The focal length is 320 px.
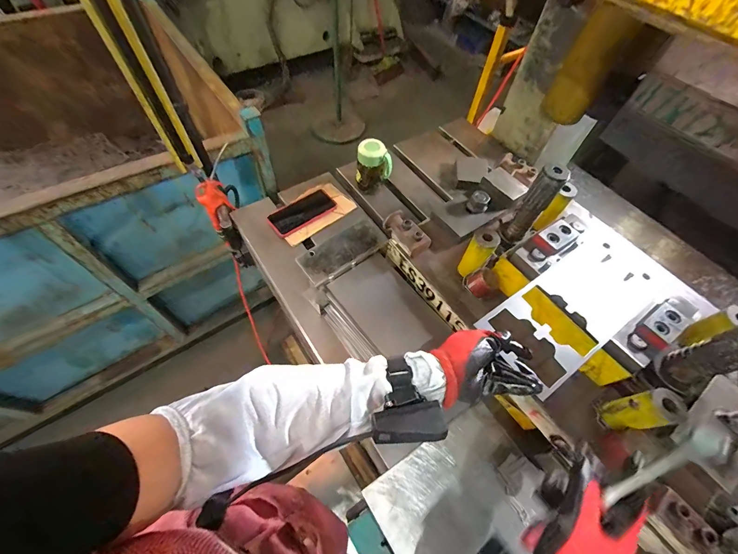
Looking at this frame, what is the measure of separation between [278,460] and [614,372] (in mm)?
460

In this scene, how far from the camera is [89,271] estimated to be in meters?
0.985

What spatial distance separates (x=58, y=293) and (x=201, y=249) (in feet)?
1.385

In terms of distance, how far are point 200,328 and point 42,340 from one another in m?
0.568

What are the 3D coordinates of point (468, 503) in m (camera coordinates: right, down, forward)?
(0.157, 0.356, 0.503)

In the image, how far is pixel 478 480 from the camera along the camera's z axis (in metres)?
0.517

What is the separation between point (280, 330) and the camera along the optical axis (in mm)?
1547

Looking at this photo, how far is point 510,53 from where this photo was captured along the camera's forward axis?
1031mm

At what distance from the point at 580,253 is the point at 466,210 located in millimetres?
214

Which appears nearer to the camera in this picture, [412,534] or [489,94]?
[412,534]

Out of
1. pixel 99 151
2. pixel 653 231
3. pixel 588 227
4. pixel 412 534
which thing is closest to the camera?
pixel 412 534

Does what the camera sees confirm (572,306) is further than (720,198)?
Yes

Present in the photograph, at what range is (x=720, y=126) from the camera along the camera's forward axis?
0.842ft

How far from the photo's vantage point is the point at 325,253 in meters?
0.579

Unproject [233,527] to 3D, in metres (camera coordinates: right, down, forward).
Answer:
(-0.177, 0.326, 0.416)

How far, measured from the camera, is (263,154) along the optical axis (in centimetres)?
103.2

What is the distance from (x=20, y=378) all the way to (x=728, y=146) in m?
1.927

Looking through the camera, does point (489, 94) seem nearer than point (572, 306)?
No

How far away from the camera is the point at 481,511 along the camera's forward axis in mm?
498

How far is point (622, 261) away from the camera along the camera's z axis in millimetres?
506

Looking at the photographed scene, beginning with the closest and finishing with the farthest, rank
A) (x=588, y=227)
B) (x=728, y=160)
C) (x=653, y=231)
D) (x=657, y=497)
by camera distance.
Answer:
(x=728, y=160)
(x=657, y=497)
(x=588, y=227)
(x=653, y=231)

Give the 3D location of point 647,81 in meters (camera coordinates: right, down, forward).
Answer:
(0.245, -0.172, 0.282)

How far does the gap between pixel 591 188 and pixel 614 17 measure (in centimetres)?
122.2
